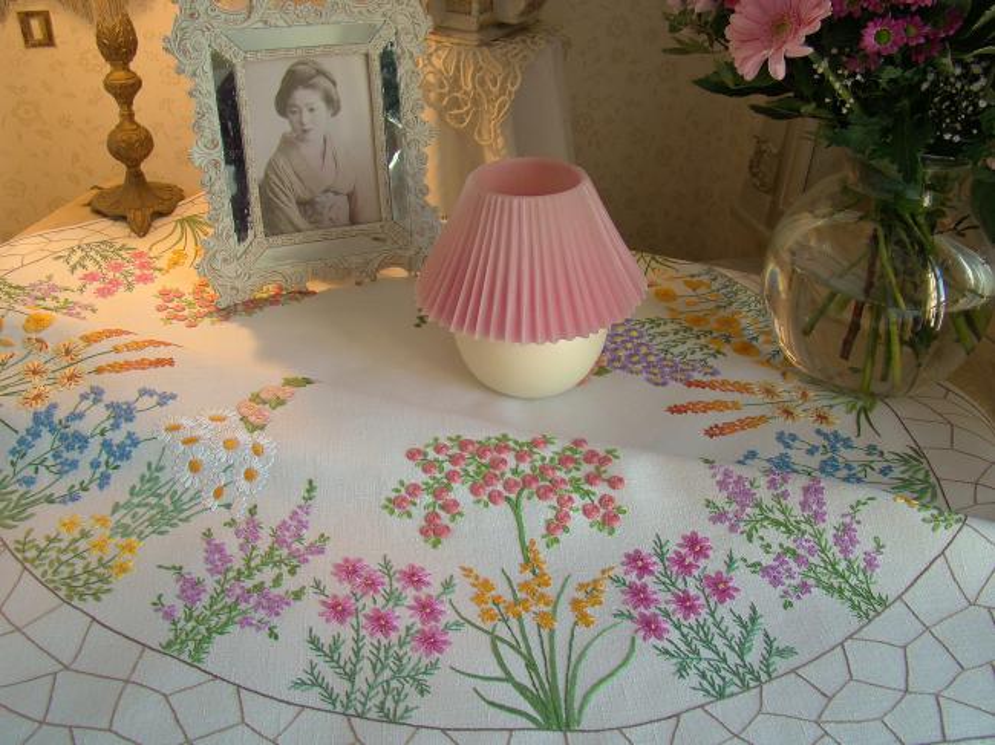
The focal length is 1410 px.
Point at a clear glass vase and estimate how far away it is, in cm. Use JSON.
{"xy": [880, 279], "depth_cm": 120.0}
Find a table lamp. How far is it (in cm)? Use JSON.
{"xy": [528, 277], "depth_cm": 116.3}
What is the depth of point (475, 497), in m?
1.127
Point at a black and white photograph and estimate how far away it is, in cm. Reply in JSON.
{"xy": [313, 143], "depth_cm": 129.6}
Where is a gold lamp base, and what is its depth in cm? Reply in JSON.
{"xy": [129, 135], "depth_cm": 151.9}
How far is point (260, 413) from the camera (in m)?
1.176
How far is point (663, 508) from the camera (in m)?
1.123
